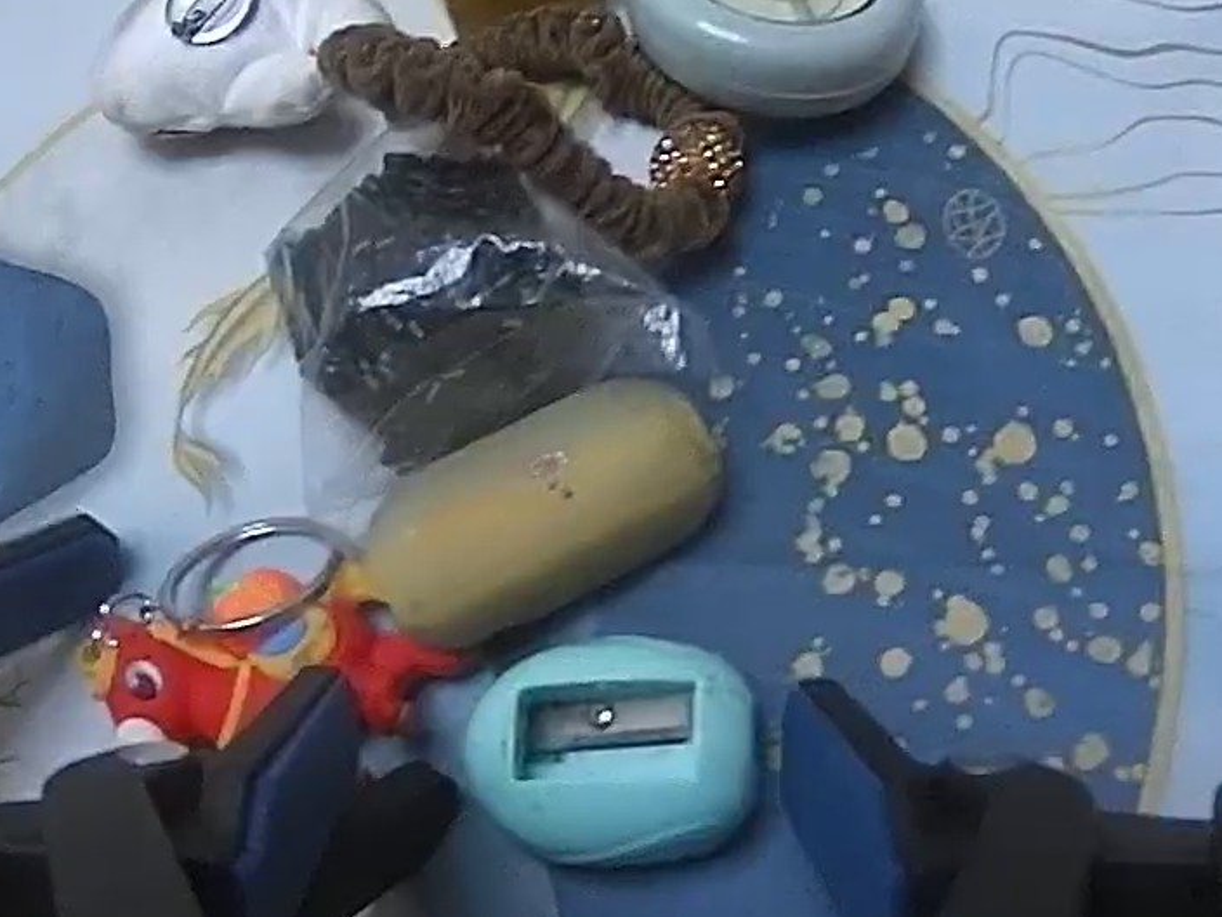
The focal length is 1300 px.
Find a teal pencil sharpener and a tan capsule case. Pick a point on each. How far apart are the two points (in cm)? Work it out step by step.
Teal pencil sharpener: pixel (615, 770), depth ≈ 16.3 cm
Tan capsule case: pixel (545, 509), depth ≈ 18.0 cm
Offset across the image ≈ 3.4 cm
Depth offset = 18.0 - 16.3 = 1.7 cm
Total distance = √(offset across the image² + depth offset²) = √(3.4² + 1.7²) = 3.8 cm
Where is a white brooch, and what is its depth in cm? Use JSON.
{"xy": [233, 49], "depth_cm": 23.1}
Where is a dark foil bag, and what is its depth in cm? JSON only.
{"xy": [459, 306], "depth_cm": 18.7}
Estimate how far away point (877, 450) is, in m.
0.196
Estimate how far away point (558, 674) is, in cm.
17.0
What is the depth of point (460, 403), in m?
0.190
